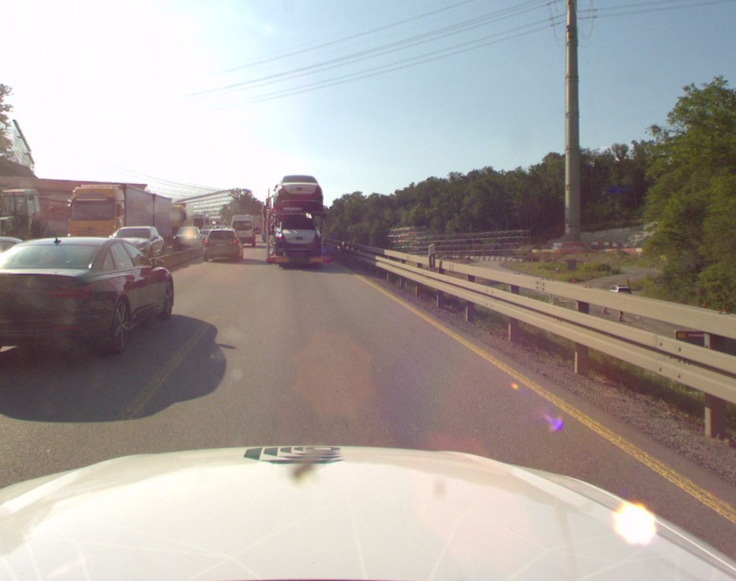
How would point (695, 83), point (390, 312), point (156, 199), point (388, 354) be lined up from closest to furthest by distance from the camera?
point (388, 354), point (390, 312), point (156, 199), point (695, 83)

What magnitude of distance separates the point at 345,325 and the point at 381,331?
77cm

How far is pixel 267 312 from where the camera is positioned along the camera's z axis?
35.0 ft

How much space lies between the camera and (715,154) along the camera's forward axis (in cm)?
6199

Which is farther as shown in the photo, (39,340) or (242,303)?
(242,303)

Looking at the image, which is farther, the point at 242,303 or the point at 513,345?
the point at 242,303

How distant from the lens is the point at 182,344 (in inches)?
300

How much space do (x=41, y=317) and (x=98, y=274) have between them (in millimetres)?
1190

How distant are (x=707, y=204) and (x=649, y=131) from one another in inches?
870

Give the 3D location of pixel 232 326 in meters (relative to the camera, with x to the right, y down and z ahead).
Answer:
(-2.17, 0.55, 9.04)

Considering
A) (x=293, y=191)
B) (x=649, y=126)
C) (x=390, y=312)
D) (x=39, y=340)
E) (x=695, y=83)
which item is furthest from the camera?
(x=649, y=126)

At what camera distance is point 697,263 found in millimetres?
58356

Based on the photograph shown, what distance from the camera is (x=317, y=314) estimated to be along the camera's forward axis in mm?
10546

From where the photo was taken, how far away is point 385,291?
14717 millimetres

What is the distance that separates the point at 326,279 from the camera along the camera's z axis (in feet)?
58.0

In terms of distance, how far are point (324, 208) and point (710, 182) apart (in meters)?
51.4

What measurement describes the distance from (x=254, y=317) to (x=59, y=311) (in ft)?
15.6

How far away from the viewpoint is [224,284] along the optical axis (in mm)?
15927

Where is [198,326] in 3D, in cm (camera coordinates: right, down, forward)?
(-274, 56, 910)

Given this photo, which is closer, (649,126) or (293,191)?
(293,191)

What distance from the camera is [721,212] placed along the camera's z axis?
4927 centimetres

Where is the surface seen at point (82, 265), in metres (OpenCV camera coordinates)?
(-3.20, -0.25, 6.16)

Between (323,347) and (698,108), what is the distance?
67340 mm
